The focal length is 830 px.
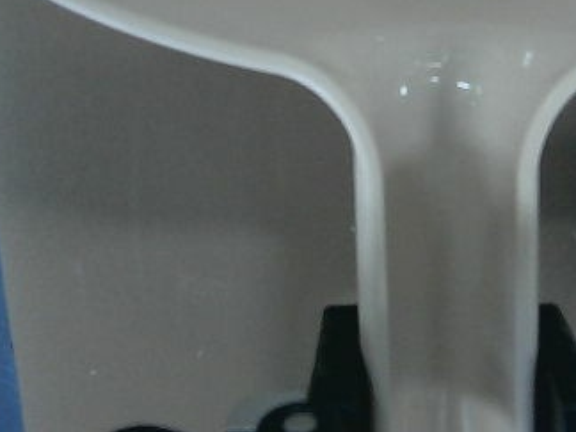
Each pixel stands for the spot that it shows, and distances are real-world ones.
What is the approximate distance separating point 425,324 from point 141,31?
68 mm

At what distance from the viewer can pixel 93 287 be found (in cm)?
21.4

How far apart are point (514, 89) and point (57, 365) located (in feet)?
0.461

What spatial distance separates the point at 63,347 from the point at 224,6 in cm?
10.8

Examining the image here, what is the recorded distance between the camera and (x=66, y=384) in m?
0.223

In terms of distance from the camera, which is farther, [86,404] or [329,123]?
[86,404]

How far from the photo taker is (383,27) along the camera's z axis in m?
0.147

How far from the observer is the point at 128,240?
21.0 cm

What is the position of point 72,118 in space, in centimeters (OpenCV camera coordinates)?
(-5.0, -2.3, 20.1)

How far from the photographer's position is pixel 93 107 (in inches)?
7.88

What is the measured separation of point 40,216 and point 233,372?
0.203 feet

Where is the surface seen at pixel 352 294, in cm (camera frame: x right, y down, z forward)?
(1.7, 2.0, 21.3)

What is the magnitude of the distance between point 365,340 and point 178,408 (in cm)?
10.0

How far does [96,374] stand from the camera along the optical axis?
0.222 metres

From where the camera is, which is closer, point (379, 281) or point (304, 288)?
point (379, 281)

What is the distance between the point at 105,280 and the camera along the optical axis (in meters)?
0.214

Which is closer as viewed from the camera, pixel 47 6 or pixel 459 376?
pixel 459 376

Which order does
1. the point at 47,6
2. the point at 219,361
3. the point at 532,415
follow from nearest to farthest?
the point at 532,415 → the point at 47,6 → the point at 219,361

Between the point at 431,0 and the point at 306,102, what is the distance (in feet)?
0.161

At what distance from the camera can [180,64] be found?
196mm

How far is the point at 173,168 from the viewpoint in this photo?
0.670 ft

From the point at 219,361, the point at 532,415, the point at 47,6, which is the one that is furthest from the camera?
the point at 219,361

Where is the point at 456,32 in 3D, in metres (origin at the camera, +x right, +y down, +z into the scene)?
(0.029, -0.032, 0.143)
